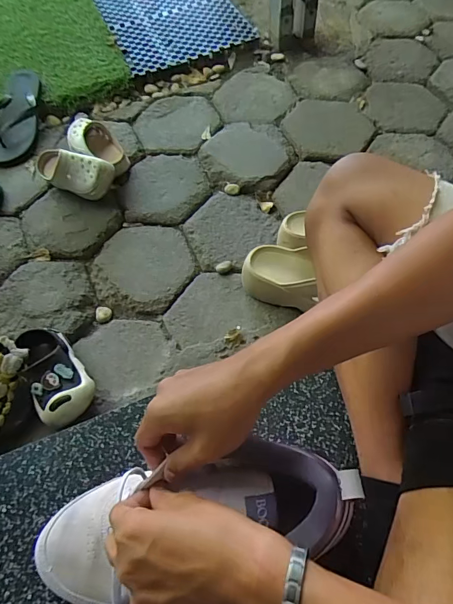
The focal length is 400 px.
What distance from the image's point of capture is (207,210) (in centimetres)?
81.2

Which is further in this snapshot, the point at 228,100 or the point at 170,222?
the point at 228,100

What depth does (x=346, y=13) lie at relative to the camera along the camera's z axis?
114.6 centimetres

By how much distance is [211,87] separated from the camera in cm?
101.1

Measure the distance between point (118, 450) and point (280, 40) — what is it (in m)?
1.06

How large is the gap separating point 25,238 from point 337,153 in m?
0.68

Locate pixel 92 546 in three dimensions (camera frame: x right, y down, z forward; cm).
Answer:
(-12.0, 21.8, 35.5)

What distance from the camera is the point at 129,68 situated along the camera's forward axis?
40.38 inches

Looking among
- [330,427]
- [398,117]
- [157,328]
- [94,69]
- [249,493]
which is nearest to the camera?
[249,493]

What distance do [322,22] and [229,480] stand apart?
1224mm

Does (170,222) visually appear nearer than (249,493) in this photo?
No

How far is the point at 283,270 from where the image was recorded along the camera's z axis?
66.1 cm

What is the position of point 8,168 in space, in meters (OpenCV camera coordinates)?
(-0.498, -0.306, 0.911)

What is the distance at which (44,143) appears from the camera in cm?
92.9

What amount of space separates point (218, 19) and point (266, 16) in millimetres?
155

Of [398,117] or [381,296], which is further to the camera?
[398,117]

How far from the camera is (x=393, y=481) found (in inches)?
14.54

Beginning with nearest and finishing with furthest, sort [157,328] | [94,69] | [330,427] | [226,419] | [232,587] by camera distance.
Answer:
[232,587] → [226,419] → [330,427] → [157,328] → [94,69]

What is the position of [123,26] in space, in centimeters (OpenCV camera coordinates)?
(-28.9, -77.5, 111.8)

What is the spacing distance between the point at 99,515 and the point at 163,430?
0.12 m

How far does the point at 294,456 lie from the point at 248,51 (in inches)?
41.33

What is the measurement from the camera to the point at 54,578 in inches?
13.91

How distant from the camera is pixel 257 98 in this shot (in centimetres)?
96.4
